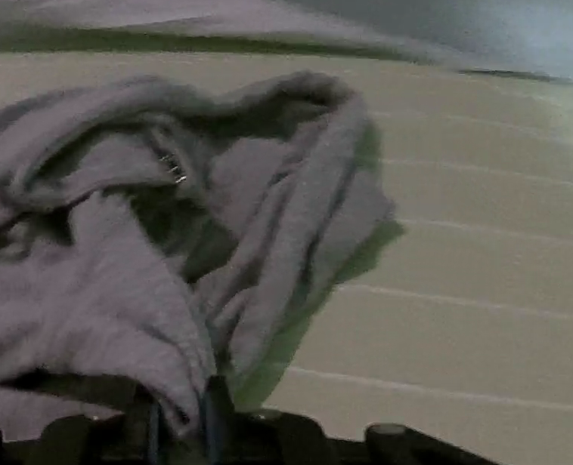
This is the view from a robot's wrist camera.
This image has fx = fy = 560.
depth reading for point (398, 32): 38.6 centimetres
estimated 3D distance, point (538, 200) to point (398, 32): 17.1 centimetres
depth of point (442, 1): 35.5 centimetres
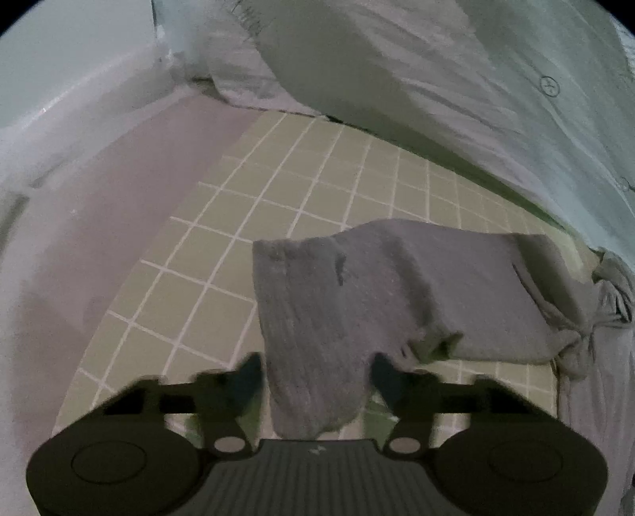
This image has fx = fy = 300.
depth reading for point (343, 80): 27.7 centimetres
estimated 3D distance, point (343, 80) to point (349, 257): 21.5 centimetres
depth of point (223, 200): 25.0 centimetres
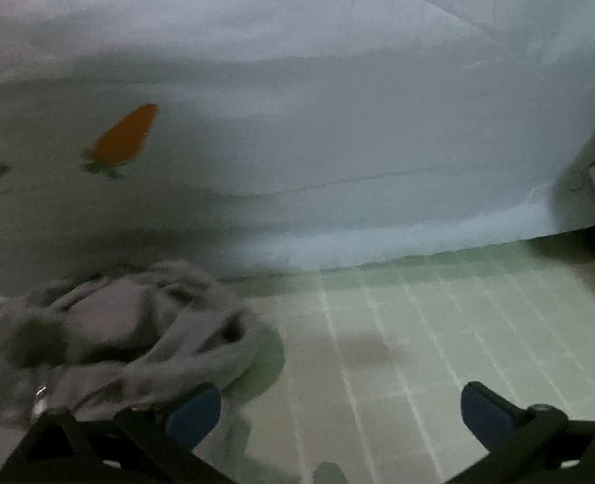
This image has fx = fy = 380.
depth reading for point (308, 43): 20.7 centimetres
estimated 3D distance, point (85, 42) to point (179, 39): 6.1 centimetres
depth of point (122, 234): 28.2 centimetres
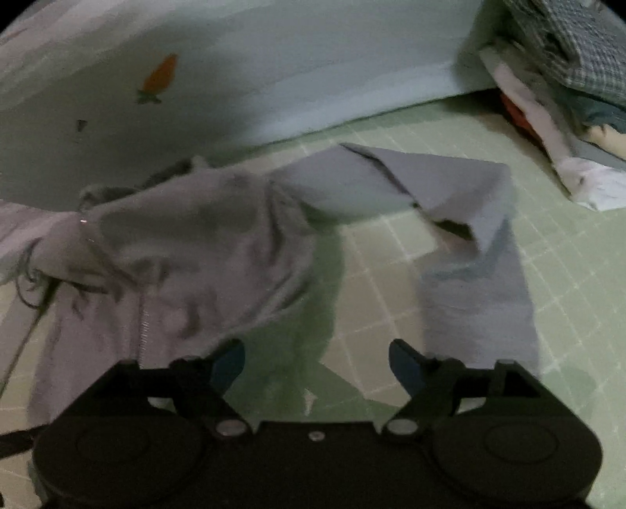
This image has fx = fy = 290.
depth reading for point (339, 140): 34.5 centimetres
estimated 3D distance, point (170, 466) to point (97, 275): 25.7 centimetres
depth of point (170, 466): 3.9 centimetres
